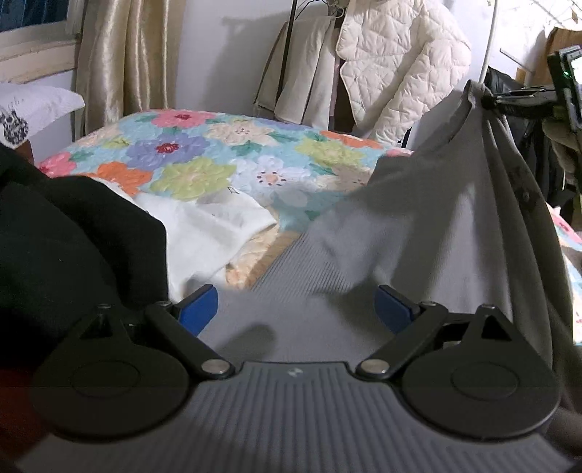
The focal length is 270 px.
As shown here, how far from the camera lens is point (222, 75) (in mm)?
1089

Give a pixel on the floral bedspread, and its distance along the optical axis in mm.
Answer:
(233, 156), 429 mm

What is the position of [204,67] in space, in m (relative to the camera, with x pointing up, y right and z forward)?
(0.755, -0.413, 1.070)

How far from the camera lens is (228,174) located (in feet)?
1.251

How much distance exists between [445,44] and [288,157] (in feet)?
2.187

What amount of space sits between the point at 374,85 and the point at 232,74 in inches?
26.73

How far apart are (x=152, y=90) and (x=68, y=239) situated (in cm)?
95.1

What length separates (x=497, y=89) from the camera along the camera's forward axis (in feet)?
2.411

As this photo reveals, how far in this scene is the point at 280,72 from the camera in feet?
2.818

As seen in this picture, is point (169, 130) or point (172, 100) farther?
point (172, 100)

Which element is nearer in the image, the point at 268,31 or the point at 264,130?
the point at 264,130

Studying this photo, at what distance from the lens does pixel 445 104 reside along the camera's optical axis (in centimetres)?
103.7

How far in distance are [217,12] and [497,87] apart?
48.84 inches

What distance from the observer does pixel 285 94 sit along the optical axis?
0.829 m

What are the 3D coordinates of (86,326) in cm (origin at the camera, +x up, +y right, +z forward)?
(-3.3, -7.1, 6.9)

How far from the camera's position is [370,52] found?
70.7cm

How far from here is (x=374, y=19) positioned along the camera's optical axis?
0.638 metres

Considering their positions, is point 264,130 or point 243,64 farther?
point 243,64

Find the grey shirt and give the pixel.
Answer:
(429, 226)
